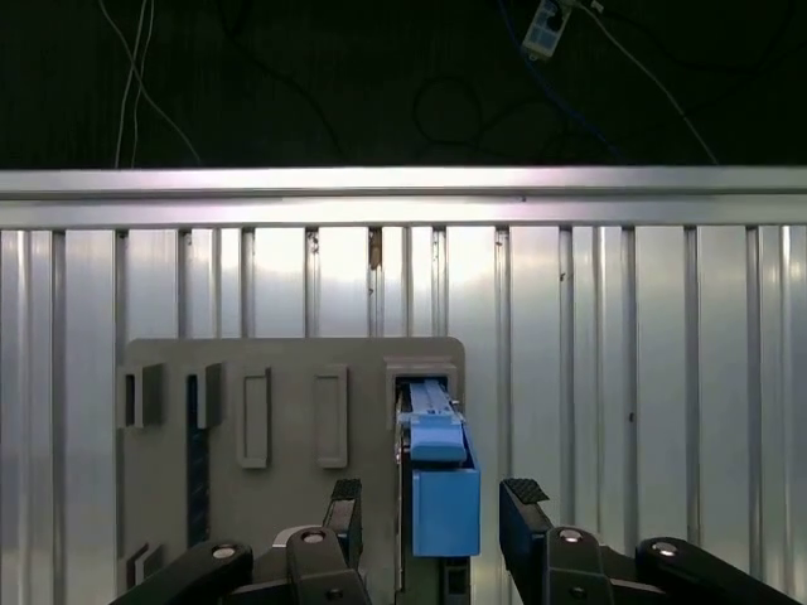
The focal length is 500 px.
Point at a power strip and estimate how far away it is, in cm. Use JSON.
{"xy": [547, 25], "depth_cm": 112.7}
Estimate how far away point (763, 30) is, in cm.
113.0
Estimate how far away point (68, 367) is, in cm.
31.1
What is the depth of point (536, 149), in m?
1.124
